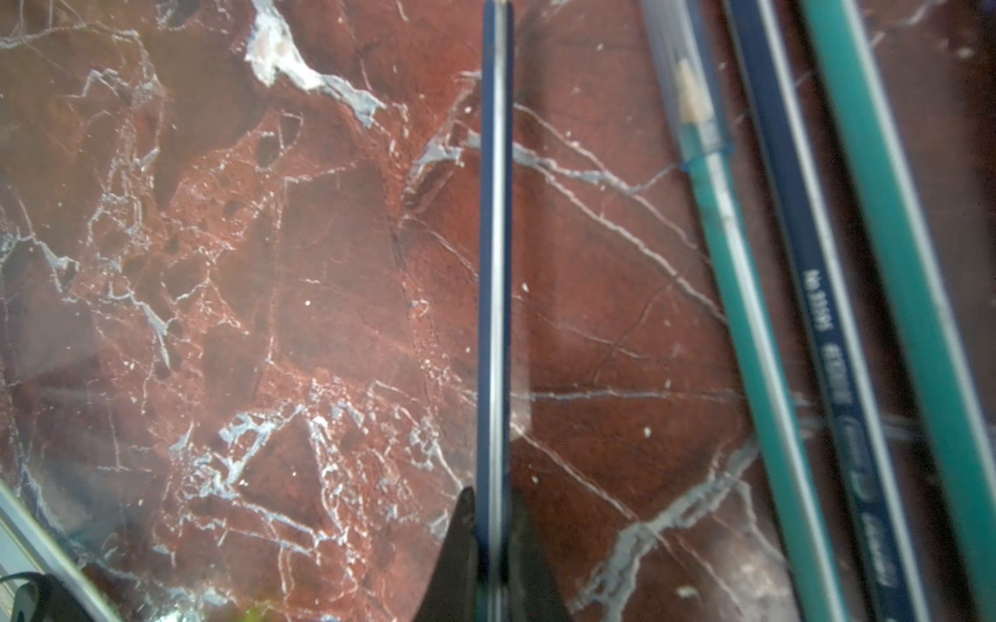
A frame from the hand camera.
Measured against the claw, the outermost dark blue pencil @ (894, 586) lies right.
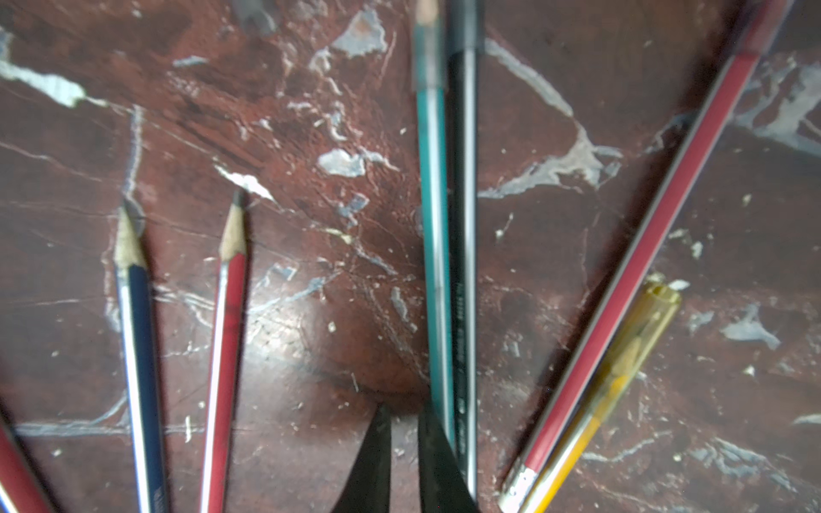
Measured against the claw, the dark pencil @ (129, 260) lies left.
